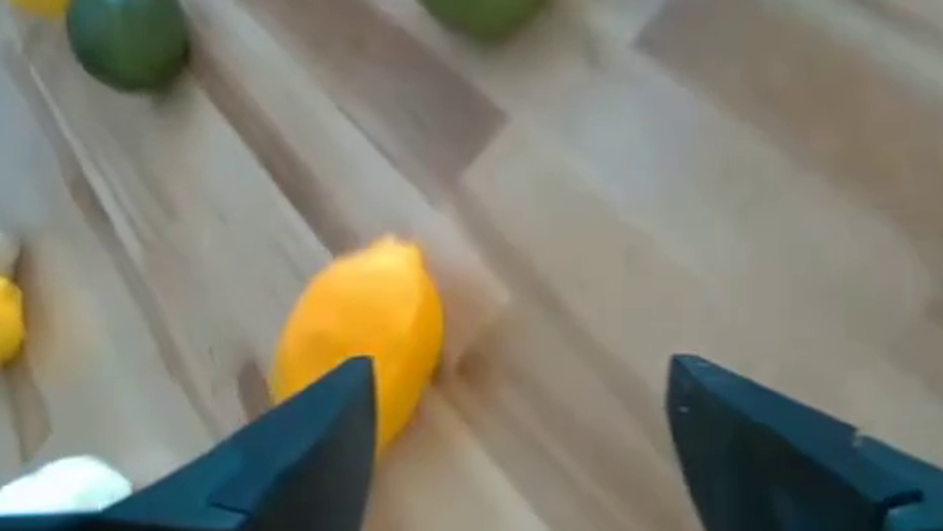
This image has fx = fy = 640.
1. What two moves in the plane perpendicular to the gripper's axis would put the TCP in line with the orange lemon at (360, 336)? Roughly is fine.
Left by 4 cm, down by 3 cm
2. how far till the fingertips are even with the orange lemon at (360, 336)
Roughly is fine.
8 cm
